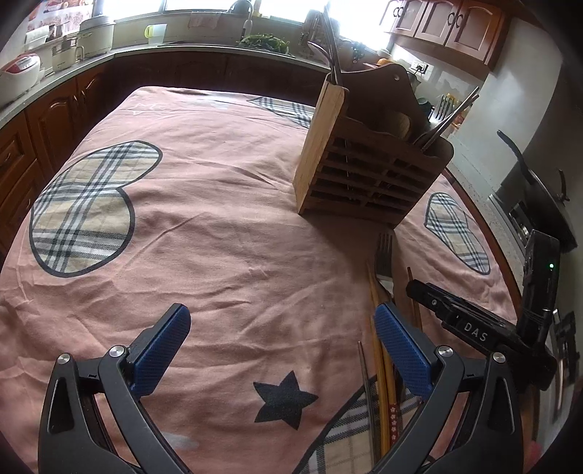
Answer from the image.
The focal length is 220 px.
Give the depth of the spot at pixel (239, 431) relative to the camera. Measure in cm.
10.4 cm.

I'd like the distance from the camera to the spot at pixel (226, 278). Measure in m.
0.171 m.

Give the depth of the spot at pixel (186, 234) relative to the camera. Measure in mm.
184 mm.

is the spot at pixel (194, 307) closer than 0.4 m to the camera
Yes.

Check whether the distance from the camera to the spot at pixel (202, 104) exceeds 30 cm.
Yes.

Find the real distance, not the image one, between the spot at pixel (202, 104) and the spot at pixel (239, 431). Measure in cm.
48.0 cm.

